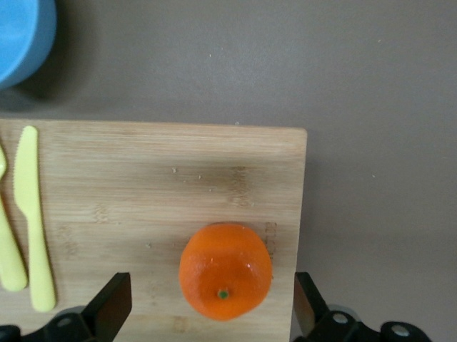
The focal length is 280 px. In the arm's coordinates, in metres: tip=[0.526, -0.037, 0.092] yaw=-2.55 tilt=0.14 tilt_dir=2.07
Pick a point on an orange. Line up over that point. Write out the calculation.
Orange: pixel (226, 271)
Spot straight below the gripper: (217, 244)
Error right in the picture ~ 0.007 m
Error up in the picture ~ -0.014 m
Picture right, in the arm's axes = (cos(yaw), sin(yaw)) = (cos(-2.55), sin(-2.55)) = (-0.830, -0.558)
Picture up, in the arm's axes = (-sin(yaw), cos(yaw)) = (0.558, -0.830)
Move = error right * picture right + error up * picture up = 0.007 * (-0.830, -0.558) + (-0.014) * (0.558, -0.830) = (-0.014, 0.008) m
Target = tip + move = (0.526, -0.037) + (-0.014, 0.008) = (0.512, -0.029) m
Length of the move = sqrt((-0.014)**2 + 0.008**2) = 0.016 m
Lined up already (within 0.02 m)? 0.016 < 0.02, so yes
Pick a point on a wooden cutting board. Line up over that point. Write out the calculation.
Wooden cutting board: pixel (143, 200)
Spot straight below the gripper: (217, 244)
Error right in the picture ~ -0.066 m
Error up in the picture ~ 0.022 m
Picture right, in the arm's axes = (cos(yaw), sin(yaw)) = (cos(-2.55), sin(-2.55)) = (-0.830, -0.558)
Picture up, in the arm's axes = (-sin(yaw), cos(yaw)) = (0.558, -0.830)
Move = error right * picture right + error up * picture up = -0.066 * (-0.830, -0.558) + 0.022 * (0.558, -0.830) = (0.067, 0.019) m
Target = tip + move = (0.526, -0.037) + (0.067, 0.019) = (0.593, -0.018) m
Length of the move = sqrt(0.067**2 + 0.019**2) = 0.070 m
Lined up already (within 0.02 m)? 0.070 >= 0.02, so no
